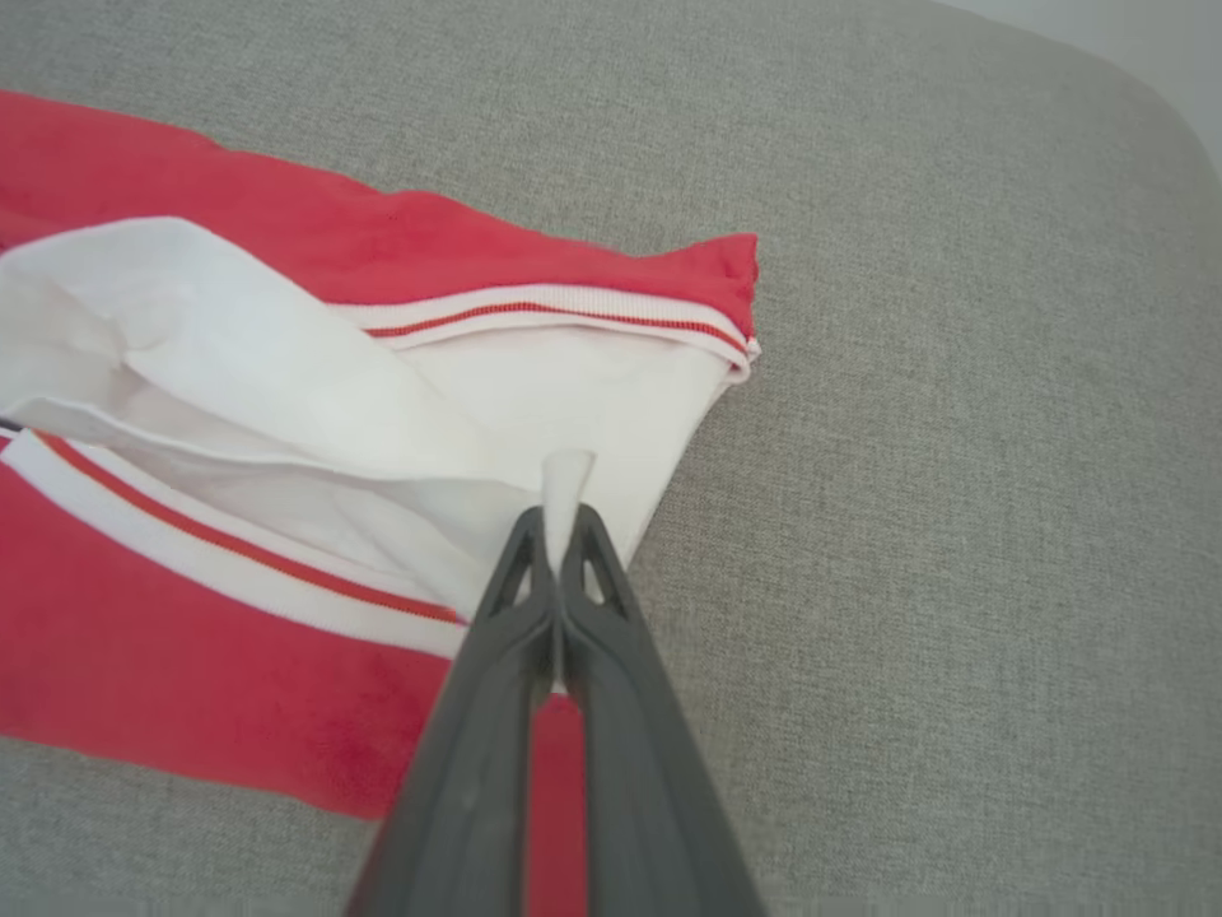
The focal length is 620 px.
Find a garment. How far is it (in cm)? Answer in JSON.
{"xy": [60, 587], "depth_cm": 14.7}
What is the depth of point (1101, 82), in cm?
29.7
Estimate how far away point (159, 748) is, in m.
0.145
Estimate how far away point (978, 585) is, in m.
0.179
